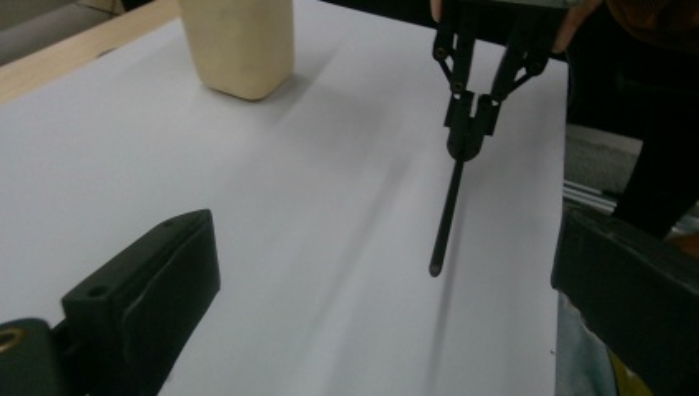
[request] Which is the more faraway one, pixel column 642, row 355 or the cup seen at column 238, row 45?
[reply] cup seen at column 238, row 45
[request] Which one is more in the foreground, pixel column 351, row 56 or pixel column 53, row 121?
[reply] pixel column 53, row 121
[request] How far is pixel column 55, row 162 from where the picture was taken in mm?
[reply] 284
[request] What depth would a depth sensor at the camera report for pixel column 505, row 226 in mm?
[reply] 281
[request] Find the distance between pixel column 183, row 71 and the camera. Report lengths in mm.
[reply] 383
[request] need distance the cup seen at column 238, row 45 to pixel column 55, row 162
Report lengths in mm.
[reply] 176
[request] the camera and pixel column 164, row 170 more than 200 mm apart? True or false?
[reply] True.
